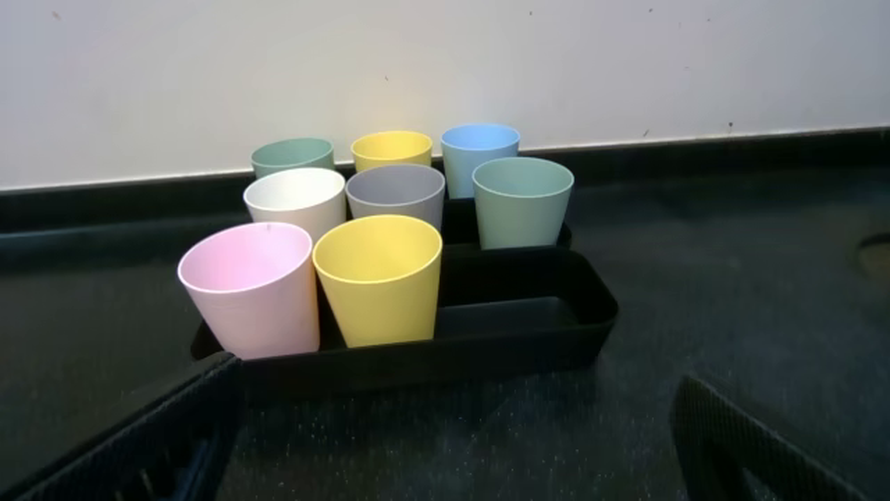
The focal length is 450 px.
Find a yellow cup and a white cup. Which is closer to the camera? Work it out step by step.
Yellow cup: pixel (378, 252), depth ≈ 29.9 cm
White cup: pixel (295, 194), depth ≈ 36.3 cm
Compare the depths: 29.9 < 36.3
Answer: yellow cup
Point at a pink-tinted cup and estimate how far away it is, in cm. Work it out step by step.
Pixel: (245, 269)
Opposite edges: (242, 225), (252, 358)
Size in the image = √((252 − 242)² + (358 − 225)²) = 133 px
True size ≈ 8.4 cm
Depth = focal length × true size / size in the image = 450 × 8.4 / 133 = 28.4 cm
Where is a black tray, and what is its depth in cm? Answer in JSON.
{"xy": [526, 315], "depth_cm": 33.4}
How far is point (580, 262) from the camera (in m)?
0.318
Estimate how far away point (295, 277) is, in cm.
24.6
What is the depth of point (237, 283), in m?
0.281
